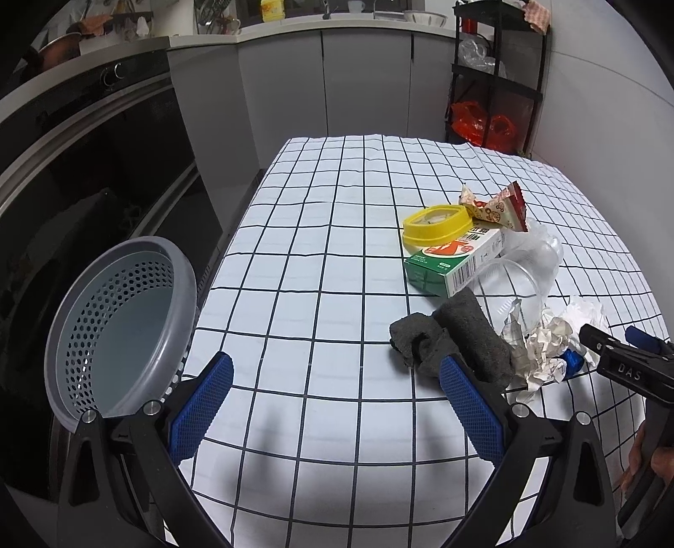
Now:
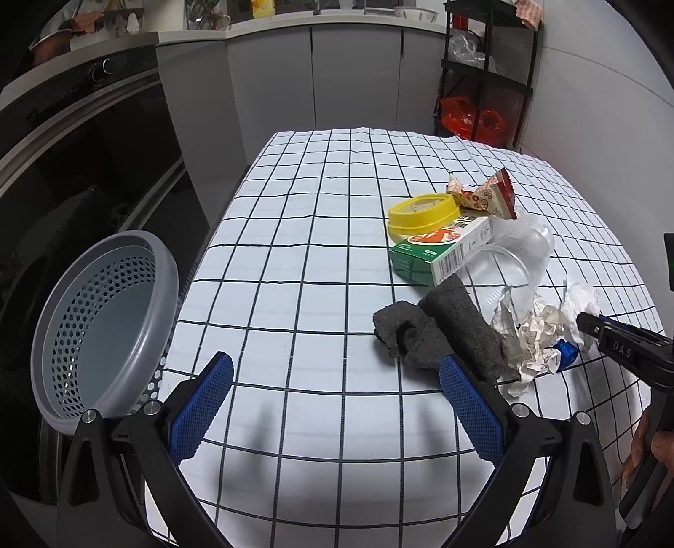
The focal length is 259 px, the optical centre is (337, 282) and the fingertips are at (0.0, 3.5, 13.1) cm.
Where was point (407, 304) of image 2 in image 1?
[422, 316]
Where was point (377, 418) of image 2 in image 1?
[391, 424]
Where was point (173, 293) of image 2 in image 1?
[192, 300]
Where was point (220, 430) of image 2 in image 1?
[239, 435]
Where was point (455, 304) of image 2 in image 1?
[468, 317]
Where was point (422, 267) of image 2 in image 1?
[436, 278]
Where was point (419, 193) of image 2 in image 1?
[433, 203]
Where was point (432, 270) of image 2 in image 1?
[446, 283]
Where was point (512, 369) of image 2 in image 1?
[520, 378]
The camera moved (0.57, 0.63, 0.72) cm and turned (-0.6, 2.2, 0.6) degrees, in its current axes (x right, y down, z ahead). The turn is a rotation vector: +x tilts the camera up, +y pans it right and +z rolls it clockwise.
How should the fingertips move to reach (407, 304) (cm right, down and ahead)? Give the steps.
Match in image 1: (422, 316)
Lens distortion: small
Corrected for the turn = (422, 316) rotated by (0.6, -2.2, -0.6) degrees = (411, 312)
Parallax in y = 312 - 304 = 8 px, too small to triangulate
Depth ≈ 15.9 cm
Right of the camera = (x - centre x) · depth / focal length = (407 - 337) · 15.9 / 259 = 4.3 cm
Down from the camera = (y - centre y) · depth / focal length = (304 - 282) · 15.9 / 259 = 1.4 cm
Offset = (right, down, depth) - fingertips = (4.3, 1.4, 15.9) - (0.0, 3.5, 13.1) = (4.3, -2.1, 2.8) cm
Between the fingers? no
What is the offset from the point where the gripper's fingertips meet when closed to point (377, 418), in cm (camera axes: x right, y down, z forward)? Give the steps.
Match in image 1: (391, 424)
Lens distortion: too large to triangulate
Depth ≈ 15.1 cm
Right of the camera ≈ 2.6 cm
Down from the camera ≈ 8.9 cm
Offset = (right, down, depth) - fingertips = (2.6, 8.9, 15.1) - (0.0, 3.5, 13.1) = (2.6, 5.4, 2.0) cm
Between the fingers? no
